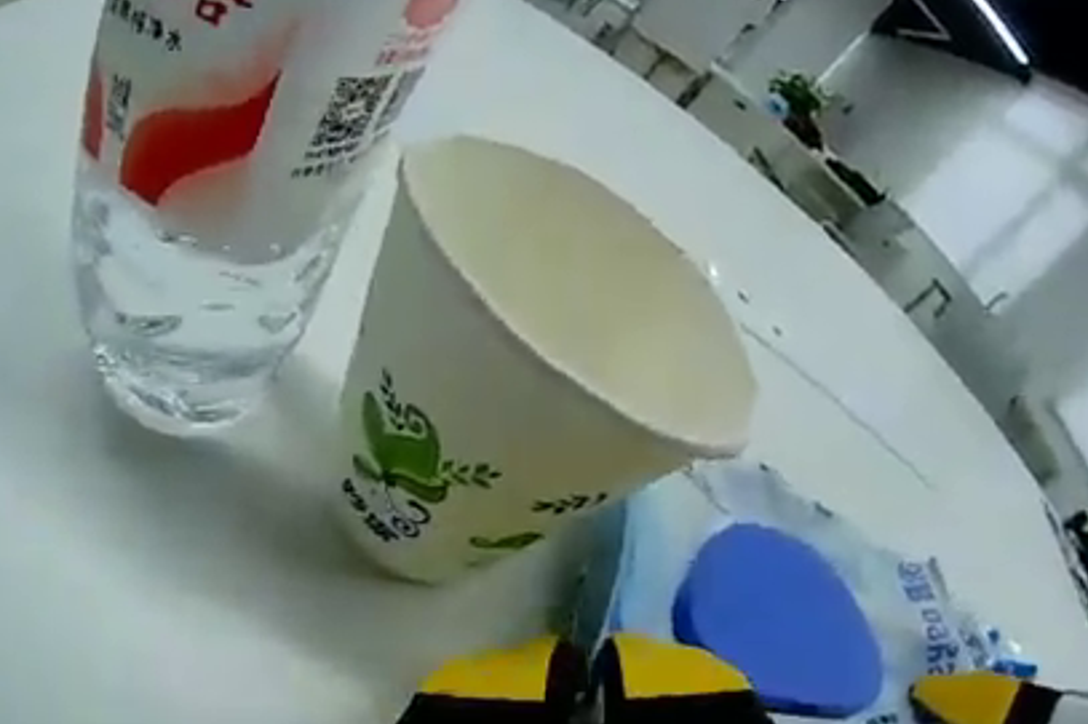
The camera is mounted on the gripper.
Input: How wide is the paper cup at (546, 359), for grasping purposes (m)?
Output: About 0.067 m.
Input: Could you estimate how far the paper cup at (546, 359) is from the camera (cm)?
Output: About 7.0 cm.
